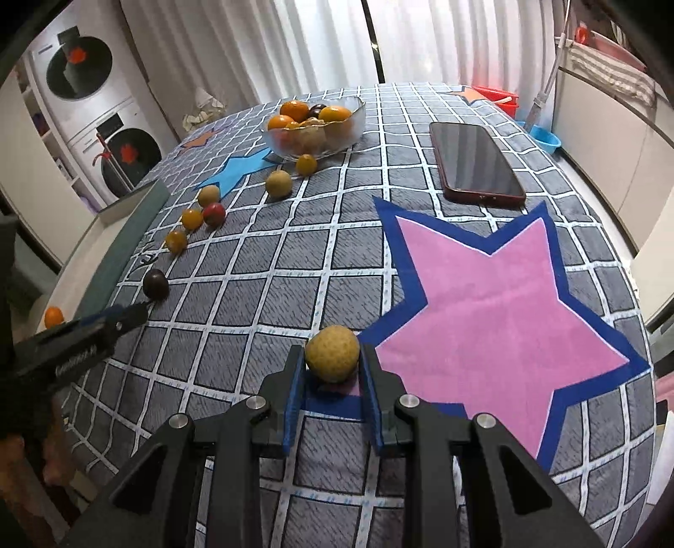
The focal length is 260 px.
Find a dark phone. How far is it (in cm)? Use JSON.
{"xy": [476, 174], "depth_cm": 18.5}
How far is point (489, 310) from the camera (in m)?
0.125
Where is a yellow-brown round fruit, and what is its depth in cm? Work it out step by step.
Location: (331, 354)
Edges: (313, 372), (355, 336)
Size in the image = sqrt((355 - 313)**2 + (372 - 336)**2) = 55 px
Real size ~ 2.5 cm
Depth = focal length * real size / size in the image = 260 * 2.5 / 55 = 11.8 cm
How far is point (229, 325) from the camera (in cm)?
15.8
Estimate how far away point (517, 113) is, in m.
1.061
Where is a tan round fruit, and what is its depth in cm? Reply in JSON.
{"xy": [209, 194], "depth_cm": 24.1}
